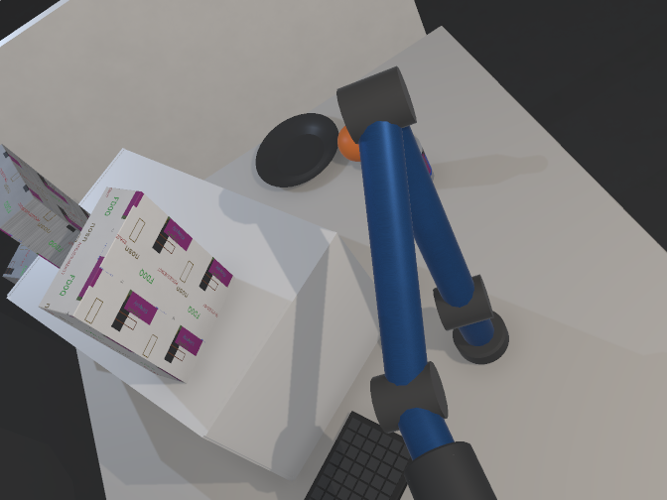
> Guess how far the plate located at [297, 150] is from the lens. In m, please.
1.38
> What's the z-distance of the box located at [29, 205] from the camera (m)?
0.85
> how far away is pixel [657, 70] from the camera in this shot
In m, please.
2.03
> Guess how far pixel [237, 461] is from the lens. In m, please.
1.09
